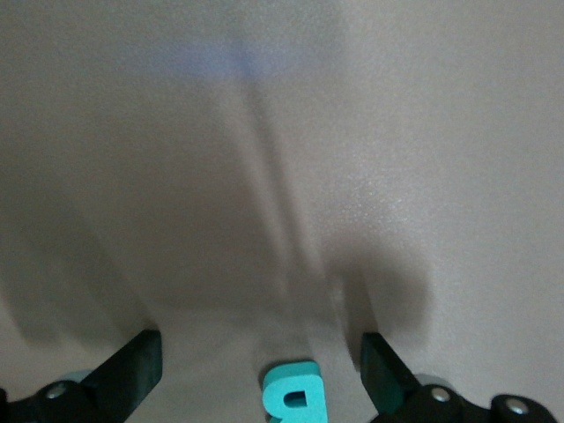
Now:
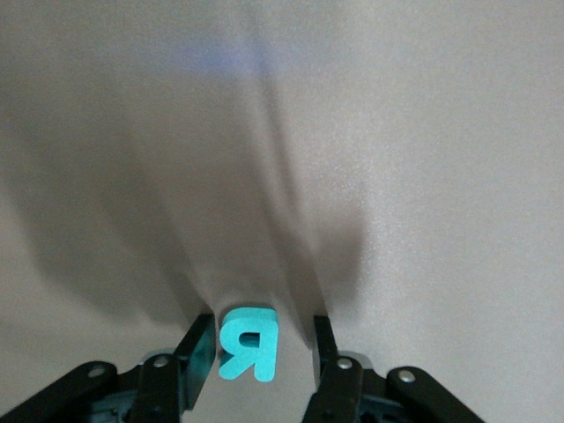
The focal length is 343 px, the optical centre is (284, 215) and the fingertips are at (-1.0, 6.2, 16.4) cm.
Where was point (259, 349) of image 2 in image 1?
[307, 408]
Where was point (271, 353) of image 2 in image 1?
[322, 410]
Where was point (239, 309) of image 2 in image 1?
[276, 369]
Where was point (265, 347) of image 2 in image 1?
[314, 405]
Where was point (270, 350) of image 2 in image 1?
[319, 407]
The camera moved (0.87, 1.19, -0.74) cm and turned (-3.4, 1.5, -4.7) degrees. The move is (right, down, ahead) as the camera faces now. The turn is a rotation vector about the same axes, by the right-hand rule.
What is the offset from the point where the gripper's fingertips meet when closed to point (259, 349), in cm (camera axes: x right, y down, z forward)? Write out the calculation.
In image 1: (307, 408)
Lens distortion: small
With the camera's turn undone = (307, 408) rotated by (3.4, -1.5, 4.7) degrees = (283, 383)
Disparity in y = 383 - 349 = 34 px
Pixels from centre = 383 - 215 = 168 px
Depth = (focal length * move down - pixels from centre * move ahead) / disparity = (343 * 1.19 - 168 * (-0.74)) / 34 = (408.17 - (-124.32)) / 34 = 532.49 / 34 = 15.7 cm
Right of the camera = (x - centre x) * depth / focal length = (259 - 284) * 15.7 / 343 = -1.1 cm
Down from the camera = (y - centre y) * depth / focal length = (349 - 215) * 15.7 / 343 = 6.1 cm
From the fingertips = (right, down, depth) - fingertips = (-1.1, 6.1, 15.7) - (-1.0, 6.2, 16.4) = (-0.1, -0.1, -0.7) cm
If I closed now, would that point be between the fingertips? yes
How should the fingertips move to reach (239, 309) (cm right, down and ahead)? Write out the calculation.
In image 1: (276, 369)
Lens distortion: small
With the camera's turn undone = (276, 369) rotated by (3.4, -1.5, 4.7) degrees = (256, 344)
Disparity in y = 344 - 309 = 35 px
Pixels from centre = 344 - 215 = 129 px
Depth = (focal length * move down - pixels from centre * move ahead) / disparity = (343 * 1.19 - 129 * (-0.74)) / 35 = (408.17 - (-95.46)) / 35 = 503.63 / 35 = 14.4 cm
Right of the camera = (x - centre x) * depth / focal length = (239 - 284) * 14.4 / 343 = -1.9 cm
Down from the camera = (y - centre y) * depth / focal length = (309 - 215) * 14.4 / 343 = 3.9 cm
From the fingertips = (right, down, depth) - fingertips = (-1.9, 3.9, 14.4) - (-1.0, 6.2, 16.4) = (-0.9, -2.3, -2.0) cm
If I closed now, would that point be between the fingertips? no
